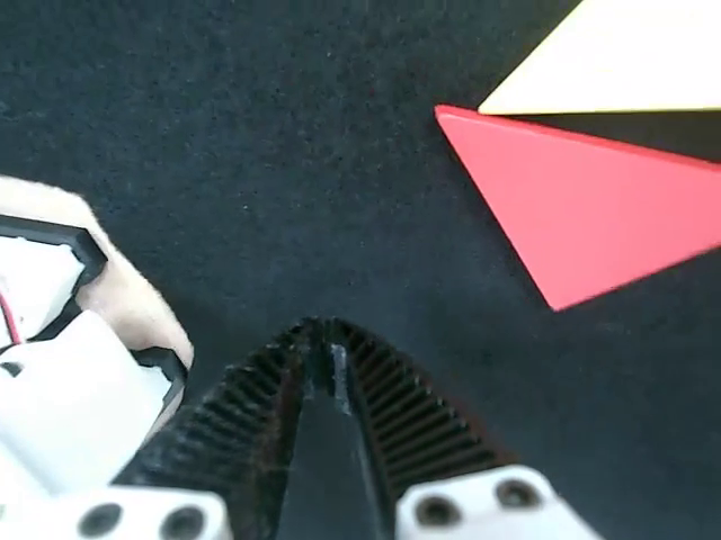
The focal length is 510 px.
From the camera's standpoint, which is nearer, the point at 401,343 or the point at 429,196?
the point at 429,196

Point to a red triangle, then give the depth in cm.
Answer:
(585, 208), 14.8 cm

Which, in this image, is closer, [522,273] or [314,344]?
[314,344]

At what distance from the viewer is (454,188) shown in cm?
15.3

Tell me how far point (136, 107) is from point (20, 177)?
0.049 m

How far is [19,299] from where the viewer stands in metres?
0.174

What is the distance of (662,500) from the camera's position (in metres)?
0.209

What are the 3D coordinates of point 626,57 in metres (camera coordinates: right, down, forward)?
(0.067, -0.050, 0.125)

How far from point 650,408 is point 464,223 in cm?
10.0

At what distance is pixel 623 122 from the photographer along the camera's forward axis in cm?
13.8

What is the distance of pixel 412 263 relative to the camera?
166 millimetres

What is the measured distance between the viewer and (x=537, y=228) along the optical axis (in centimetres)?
15.3

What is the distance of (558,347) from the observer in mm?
177

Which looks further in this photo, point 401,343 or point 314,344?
point 401,343

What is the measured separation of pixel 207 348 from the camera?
191mm

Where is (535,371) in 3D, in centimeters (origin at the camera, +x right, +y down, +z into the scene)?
(6.5, 3.9, 18.3)

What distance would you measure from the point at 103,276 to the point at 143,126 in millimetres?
66

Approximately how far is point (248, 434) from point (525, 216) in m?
0.102
